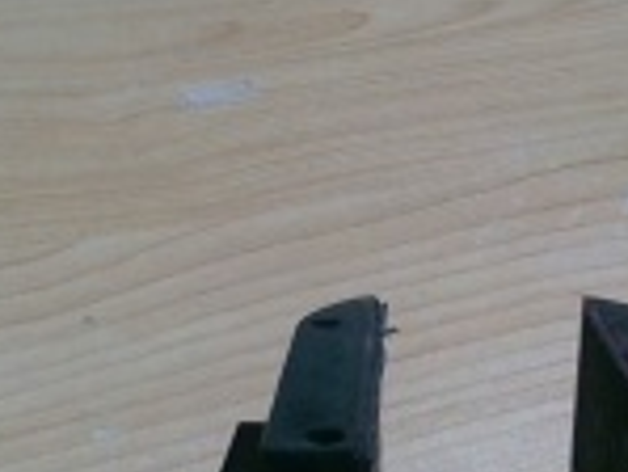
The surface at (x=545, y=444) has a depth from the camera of 17.2 cm.
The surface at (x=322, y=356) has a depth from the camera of 8.9 cm.
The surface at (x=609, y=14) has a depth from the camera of 32.4 cm.
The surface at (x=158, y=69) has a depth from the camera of 27.4 cm.
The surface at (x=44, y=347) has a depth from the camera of 18.7 cm.
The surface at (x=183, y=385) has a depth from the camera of 18.0 cm.
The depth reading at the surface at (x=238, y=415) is 17.5 cm.
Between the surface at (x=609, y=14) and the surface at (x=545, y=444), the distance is 20.2 cm.
